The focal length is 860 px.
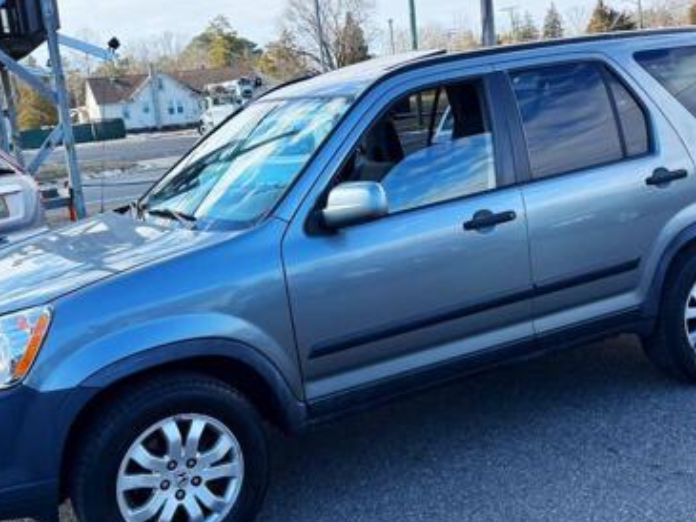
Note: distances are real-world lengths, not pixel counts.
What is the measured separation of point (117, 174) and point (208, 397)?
22.3 m

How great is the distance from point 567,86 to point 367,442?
6.57ft

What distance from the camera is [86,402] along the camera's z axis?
301cm

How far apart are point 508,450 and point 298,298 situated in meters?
1.36

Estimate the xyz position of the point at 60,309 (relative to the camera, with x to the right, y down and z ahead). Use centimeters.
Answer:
(-101, 17, 301)

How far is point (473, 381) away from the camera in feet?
16.1

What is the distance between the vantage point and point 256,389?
3.44 m

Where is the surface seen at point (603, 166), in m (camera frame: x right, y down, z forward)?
(1.23, -0.46, 4.13)

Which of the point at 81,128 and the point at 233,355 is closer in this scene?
the point at 233,355

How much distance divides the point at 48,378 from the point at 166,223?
1032mm

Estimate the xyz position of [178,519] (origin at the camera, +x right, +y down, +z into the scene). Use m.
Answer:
(-0.63, 0.96, 3.24)

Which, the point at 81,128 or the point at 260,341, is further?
the point at 81,128

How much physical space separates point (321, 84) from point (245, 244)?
126 cm

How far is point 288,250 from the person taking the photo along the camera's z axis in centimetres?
335

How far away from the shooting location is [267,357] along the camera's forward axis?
330 centimetres

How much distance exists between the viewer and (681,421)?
13.6 ft

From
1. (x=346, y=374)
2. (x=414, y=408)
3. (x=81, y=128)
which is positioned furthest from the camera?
(x=81, y=128)

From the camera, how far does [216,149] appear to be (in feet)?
14.3

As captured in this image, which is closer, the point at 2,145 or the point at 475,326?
the point at 475,326

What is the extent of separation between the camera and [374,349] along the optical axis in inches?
140

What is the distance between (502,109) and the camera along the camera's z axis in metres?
3.96

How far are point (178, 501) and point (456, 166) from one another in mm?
1829

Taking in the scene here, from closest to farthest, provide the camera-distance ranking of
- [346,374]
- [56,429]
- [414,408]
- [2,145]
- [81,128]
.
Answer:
[56,429], [346,374], [414,408], [2,145], [81,128]
